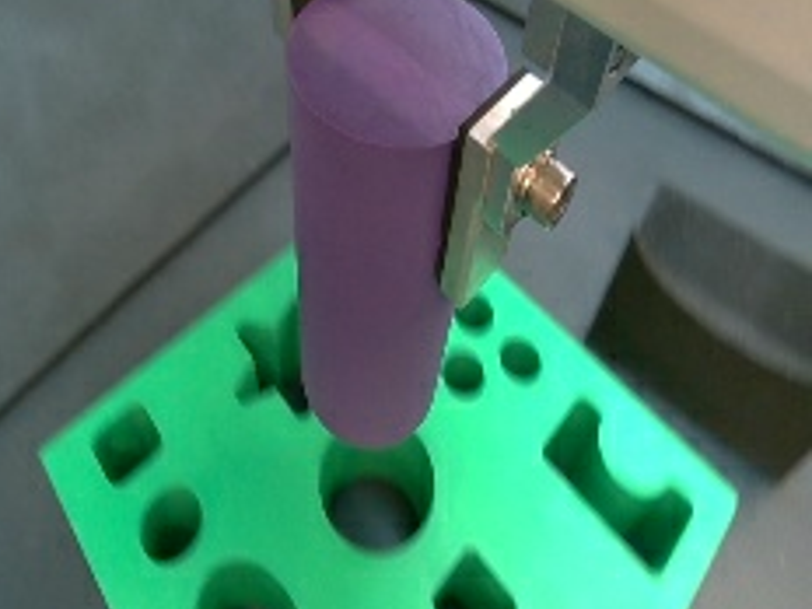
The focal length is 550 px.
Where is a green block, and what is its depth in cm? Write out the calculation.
Pixel: (554, 558)
Edges: (64, 500), (733, 500)
Size in the image = 733 - 64 = 669 px
Real size ≈ 30.5 cm
Depth = focal length · real size / size in the image = 550 · 30.5 / 669 = 25.1 cm
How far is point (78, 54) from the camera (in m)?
0.34
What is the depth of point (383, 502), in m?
0.30
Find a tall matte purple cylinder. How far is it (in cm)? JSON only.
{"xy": [383, 71], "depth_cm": 11.8}
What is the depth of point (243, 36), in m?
0.42
